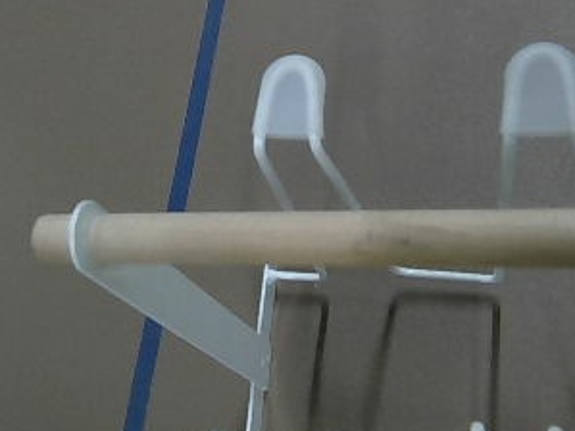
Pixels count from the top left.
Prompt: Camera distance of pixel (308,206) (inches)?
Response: 16 inches.

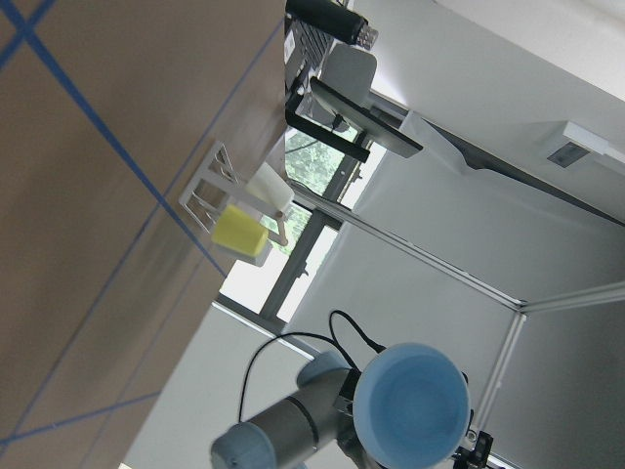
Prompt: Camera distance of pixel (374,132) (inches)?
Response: 47 inches.

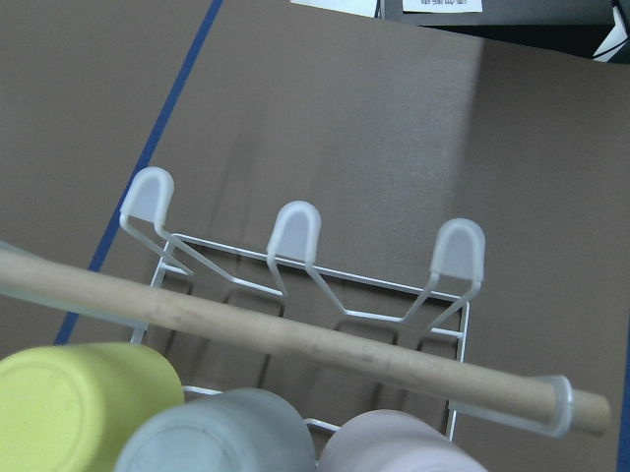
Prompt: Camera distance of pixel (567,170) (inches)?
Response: 14 inches.

